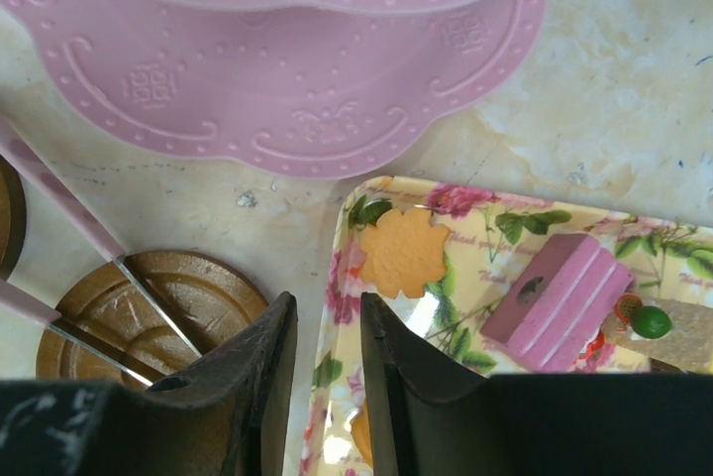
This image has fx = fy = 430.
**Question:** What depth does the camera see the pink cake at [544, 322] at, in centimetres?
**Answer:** 19.5 centimetres

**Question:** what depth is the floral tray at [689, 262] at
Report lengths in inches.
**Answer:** 9.1 inches

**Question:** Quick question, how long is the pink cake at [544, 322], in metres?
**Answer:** 0.066 metres

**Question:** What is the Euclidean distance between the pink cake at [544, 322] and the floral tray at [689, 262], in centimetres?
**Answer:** 10.8 centimetres

